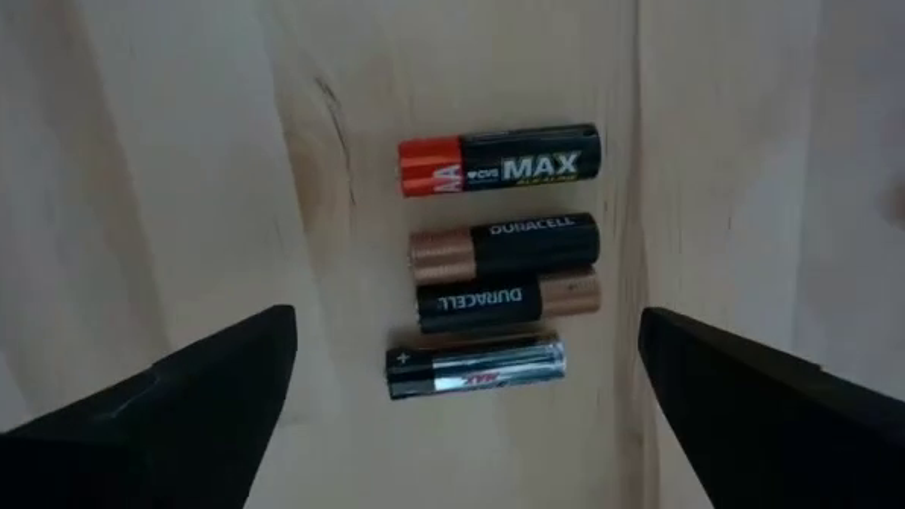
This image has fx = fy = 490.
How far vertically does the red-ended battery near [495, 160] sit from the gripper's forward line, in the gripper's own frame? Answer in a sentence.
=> Offset is 3.2 cm up.
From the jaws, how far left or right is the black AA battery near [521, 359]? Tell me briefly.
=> Looks like 1.7 cm right.
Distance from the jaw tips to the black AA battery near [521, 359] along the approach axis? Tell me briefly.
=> About 2.0 cm along the axis.
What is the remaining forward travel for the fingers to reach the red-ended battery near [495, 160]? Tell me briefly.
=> 2.2 cm in the pointing direction.
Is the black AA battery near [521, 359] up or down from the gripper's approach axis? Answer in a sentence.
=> Move the gripper down.
